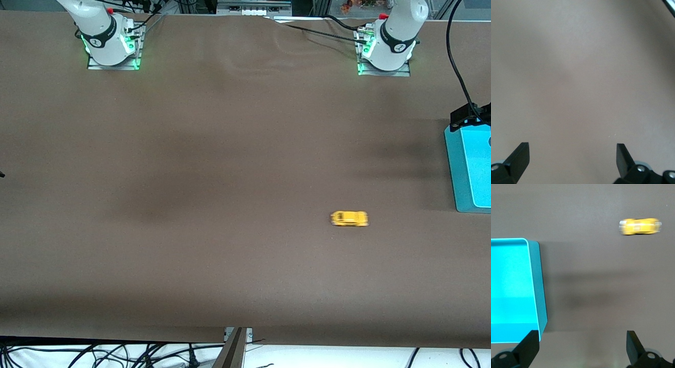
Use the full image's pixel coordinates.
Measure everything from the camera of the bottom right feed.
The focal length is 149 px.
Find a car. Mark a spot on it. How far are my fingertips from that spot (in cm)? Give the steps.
Where the fingertips would meet: pixel (583, 333), depth ≈ 16.4 cm
Car: pixel (640, 226), depth ≈ 47.1 cm
Forward = object depth - fingertip depth = 47.1 - 16.4 = 30.7 cm
Right of the fingertips ≈ 16.1 cm
Down from the fingertips ≈ -22.4 cm
Total distance = √(forward² + right² + down²) = √(30.7² + 16.1² + (-22.4)²) = 41.3 cm
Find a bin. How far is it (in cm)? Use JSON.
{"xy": [538, 287], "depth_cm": 46.0}
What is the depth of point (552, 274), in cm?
51.7
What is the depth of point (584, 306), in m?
0.55
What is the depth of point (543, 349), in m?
0.60
